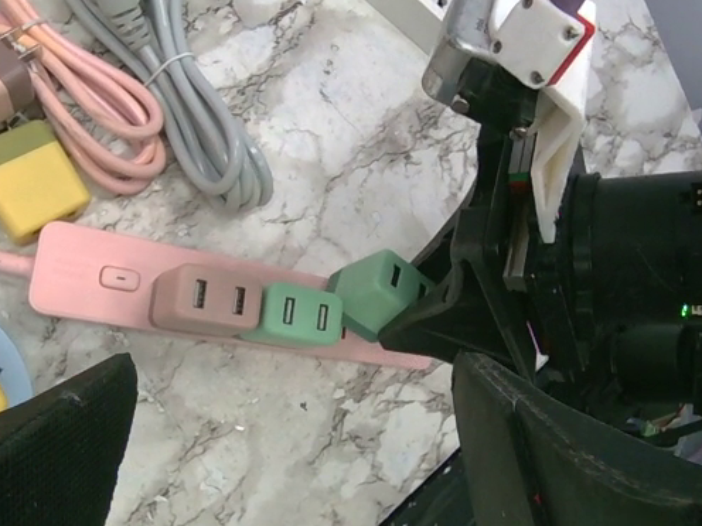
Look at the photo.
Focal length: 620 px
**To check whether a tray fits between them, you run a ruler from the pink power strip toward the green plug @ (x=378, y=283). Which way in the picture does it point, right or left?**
Right

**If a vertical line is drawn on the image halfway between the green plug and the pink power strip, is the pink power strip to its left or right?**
Left

